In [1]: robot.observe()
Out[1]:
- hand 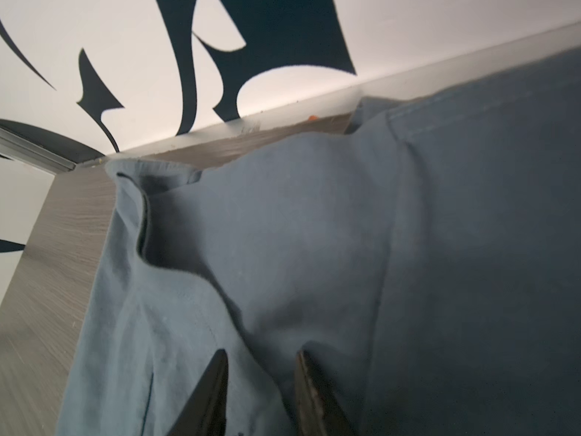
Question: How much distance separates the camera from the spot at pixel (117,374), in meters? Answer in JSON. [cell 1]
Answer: {"value_m": 0.143}

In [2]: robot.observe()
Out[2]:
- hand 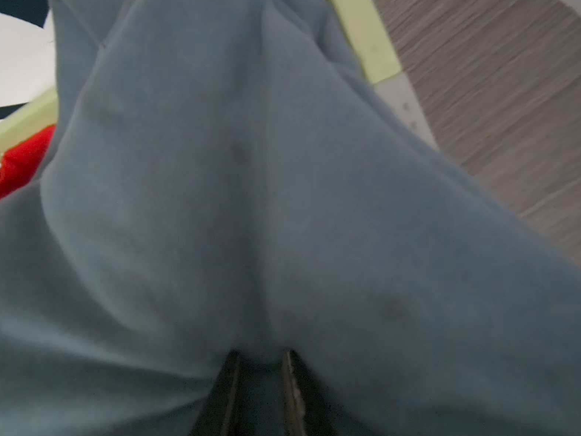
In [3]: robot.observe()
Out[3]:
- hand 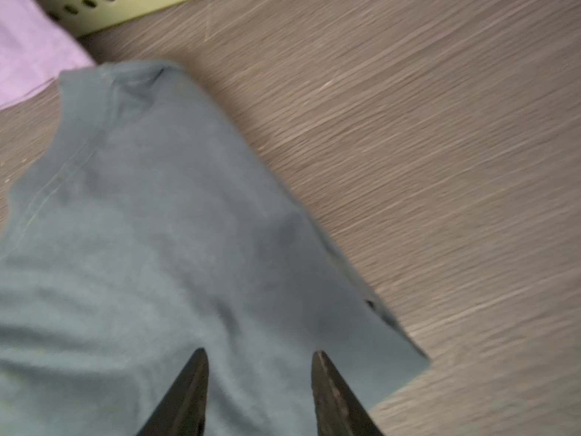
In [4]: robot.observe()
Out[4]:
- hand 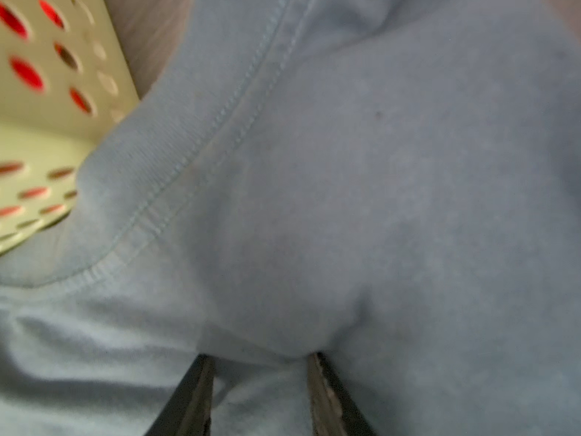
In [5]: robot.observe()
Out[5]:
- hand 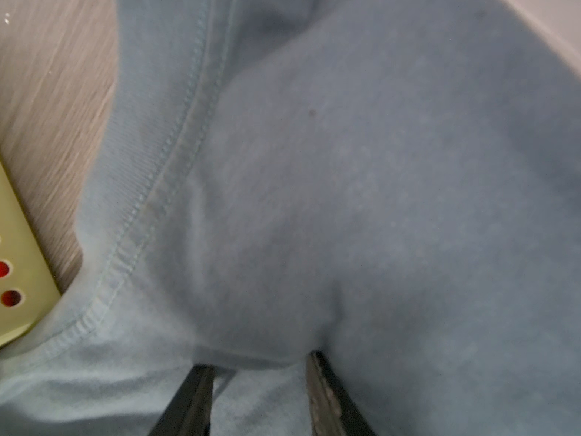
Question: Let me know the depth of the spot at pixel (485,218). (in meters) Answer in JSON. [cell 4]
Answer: {"value_m": 0.085}

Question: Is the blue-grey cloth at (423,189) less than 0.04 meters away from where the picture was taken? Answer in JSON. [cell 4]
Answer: {"value": false}

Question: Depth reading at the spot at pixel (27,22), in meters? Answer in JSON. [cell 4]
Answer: {"value_m": 0.063}

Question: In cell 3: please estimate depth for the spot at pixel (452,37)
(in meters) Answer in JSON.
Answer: {"value_m": 0.160}

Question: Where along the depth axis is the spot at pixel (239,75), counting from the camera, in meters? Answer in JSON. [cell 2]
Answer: {"value_m": 0.084}

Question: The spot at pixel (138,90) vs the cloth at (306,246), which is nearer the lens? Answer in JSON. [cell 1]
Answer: {"value": "cloth at (306,246)"}

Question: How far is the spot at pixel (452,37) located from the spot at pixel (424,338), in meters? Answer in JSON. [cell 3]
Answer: {"value_m": 0.166}

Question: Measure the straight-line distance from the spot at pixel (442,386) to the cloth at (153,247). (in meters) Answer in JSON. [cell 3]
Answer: {"value_m": 0.189}

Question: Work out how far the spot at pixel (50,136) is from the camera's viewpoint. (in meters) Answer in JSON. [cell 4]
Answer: {"value_m": 0.062}

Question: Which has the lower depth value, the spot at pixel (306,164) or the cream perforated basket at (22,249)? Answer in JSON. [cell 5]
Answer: {"value": "spot at pixel (306,164)"}

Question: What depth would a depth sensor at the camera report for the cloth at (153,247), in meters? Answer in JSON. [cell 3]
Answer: {"value_m": 0.155}

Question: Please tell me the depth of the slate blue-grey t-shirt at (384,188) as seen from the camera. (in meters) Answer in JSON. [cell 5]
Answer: {"value_m": 0.086}

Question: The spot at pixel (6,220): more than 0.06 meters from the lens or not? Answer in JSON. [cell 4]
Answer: {"value": true}

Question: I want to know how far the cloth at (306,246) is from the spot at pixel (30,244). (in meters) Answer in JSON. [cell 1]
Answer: {"value_m": 0.462}

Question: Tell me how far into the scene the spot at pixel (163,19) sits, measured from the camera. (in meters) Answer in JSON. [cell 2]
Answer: {"value_m": 0.078}

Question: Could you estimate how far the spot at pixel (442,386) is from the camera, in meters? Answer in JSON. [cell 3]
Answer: {"value_m": 0.149}

